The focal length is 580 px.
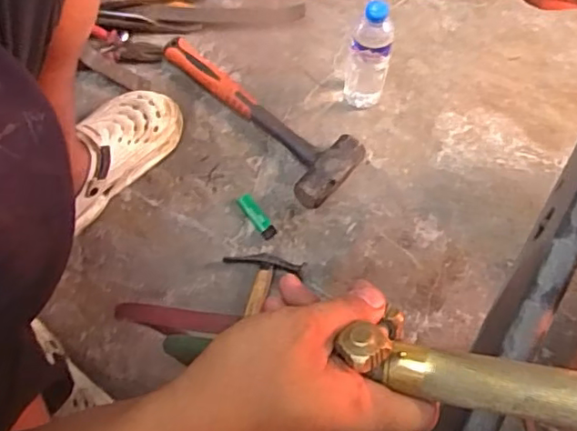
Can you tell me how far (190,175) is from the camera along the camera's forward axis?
927 mm

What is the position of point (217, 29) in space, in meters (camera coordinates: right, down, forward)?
(-0.124, -0.327, 1.015)

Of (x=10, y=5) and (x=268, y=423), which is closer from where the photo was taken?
(x=268, y=423)

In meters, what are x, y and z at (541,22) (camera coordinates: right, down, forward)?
(0.449, -0.344, 1.014)

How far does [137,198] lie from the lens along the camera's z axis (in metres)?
0.91

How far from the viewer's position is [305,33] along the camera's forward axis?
3.395 feet

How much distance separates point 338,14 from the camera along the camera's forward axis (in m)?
1.04

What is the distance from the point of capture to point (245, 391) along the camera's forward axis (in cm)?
28.6

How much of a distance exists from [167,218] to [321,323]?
637 mm

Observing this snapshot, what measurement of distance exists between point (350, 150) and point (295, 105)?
142mm

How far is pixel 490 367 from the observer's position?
300 mm

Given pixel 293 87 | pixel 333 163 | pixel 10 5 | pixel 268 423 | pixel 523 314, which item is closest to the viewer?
pixel 268 423

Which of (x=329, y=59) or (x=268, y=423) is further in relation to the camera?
(x=329, y=59)

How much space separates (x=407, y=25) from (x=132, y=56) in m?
0.48

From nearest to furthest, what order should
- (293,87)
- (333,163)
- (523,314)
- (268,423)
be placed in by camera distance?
(268,423)
(523,314)
(333,163)
(293,87)

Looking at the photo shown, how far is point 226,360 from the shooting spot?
29.4 centimetres

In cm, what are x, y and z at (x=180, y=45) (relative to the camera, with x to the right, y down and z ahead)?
(-18.0, -28.4, 96.7)

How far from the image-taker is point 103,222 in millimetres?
896

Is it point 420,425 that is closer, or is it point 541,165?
point 420,425

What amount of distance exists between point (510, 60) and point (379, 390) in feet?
2.79

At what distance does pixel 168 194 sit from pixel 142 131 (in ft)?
0.35

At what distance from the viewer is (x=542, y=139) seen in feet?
3.10

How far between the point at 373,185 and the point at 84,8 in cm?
48.7
